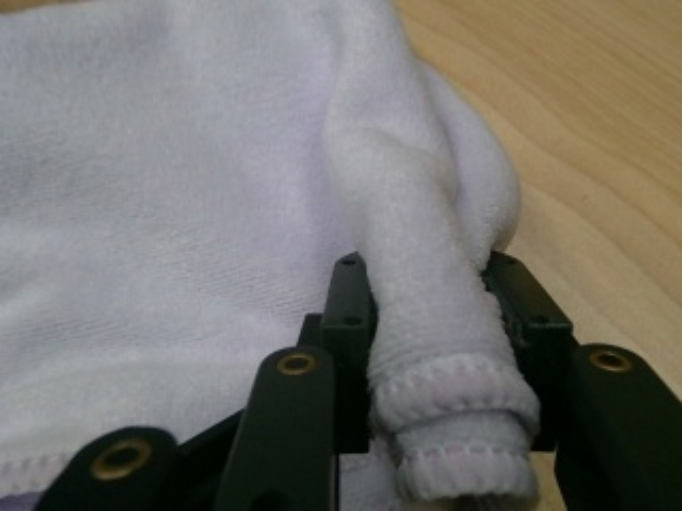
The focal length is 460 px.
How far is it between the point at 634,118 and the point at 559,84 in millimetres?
28

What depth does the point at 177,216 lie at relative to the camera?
14.1 cm

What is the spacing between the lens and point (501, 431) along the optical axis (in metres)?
0.064

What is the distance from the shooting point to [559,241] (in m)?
0.133

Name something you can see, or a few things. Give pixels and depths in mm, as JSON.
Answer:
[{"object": "cloth", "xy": [435, 352], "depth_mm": 69}]

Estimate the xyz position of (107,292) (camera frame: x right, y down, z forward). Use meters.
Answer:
(-0.060, 0.010, 0.127)

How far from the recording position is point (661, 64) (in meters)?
0.155

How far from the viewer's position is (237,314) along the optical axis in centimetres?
11.6

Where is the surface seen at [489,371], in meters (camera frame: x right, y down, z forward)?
(0.021, 0.017, 0.065)

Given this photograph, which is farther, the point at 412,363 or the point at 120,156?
the point at 120,156

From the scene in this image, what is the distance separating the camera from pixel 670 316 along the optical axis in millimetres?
117

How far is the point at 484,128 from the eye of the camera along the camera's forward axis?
0.142 metres

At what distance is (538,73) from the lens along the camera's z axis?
0.164m

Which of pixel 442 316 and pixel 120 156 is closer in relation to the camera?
pixel 442 316

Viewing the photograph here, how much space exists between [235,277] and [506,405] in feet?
0.261

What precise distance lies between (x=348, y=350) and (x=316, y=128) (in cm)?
9.6

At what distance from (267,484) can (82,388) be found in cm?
7.7

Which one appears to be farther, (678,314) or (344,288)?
(678,314)
